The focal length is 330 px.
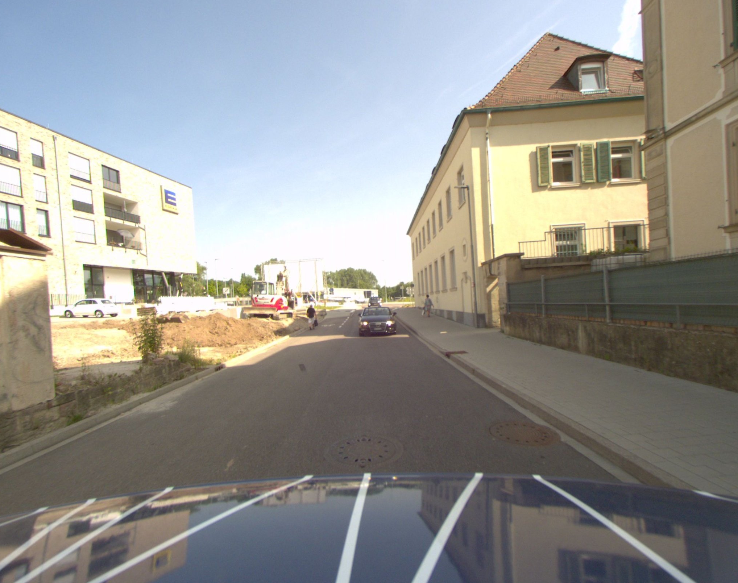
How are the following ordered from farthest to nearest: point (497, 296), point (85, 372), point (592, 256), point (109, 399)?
1. point (497, 296)
2. point (592, 256)
3. point (85, 372)
4. point (109, 399)

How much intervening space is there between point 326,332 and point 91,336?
10748mm

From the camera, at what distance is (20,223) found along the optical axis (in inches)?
1112

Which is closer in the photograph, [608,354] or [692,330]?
[692,330]

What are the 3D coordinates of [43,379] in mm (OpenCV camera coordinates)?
(-4574, 1245, 4548)

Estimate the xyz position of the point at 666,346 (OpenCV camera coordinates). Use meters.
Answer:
(4.58, 0.85, 5.07)

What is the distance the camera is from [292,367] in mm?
9321

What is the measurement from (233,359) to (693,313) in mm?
11153

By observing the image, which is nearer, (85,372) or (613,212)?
(85,372)

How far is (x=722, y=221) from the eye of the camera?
24.8 feet

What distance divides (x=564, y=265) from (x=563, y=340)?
15.1 feet

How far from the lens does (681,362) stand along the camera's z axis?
4.82 m

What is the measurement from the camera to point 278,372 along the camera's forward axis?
8.85 m

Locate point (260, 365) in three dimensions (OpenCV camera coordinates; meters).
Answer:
(-3.39, 2.33, 10.20)

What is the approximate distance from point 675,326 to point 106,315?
32182 mm

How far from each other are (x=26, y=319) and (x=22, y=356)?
491mm

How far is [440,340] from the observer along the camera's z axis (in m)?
12.7

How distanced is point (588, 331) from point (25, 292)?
9.63 m

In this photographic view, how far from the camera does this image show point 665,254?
29.3ft

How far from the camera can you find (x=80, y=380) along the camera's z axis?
20.2ft

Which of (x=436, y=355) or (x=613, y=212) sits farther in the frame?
(x=613, y=212)

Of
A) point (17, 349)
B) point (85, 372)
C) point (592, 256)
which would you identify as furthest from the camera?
point (592, 256)

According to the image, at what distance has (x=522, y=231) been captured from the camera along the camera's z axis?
46.9 ft
